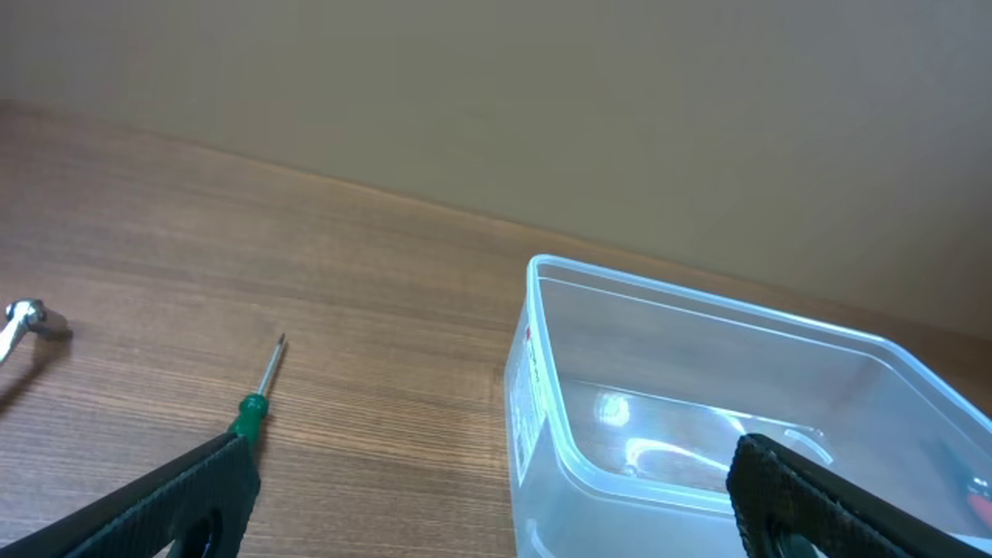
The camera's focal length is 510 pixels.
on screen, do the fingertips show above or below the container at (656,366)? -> The fingertips appear below the container at (656,366) in the photo.
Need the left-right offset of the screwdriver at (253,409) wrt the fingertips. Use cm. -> From here, 13.3 centimeters left.
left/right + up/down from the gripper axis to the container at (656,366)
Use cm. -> Move 12.2 centimeters right and 15.6 centimeters down.
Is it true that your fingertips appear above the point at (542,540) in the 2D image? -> Yes.
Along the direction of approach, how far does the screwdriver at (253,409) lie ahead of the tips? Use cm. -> About 14.5 centimeters.
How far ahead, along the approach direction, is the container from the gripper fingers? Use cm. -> Still 24.5 centimeters.
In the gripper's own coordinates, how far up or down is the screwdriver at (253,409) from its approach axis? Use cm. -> It's 11.3 centimeters down in the gripper's frame.
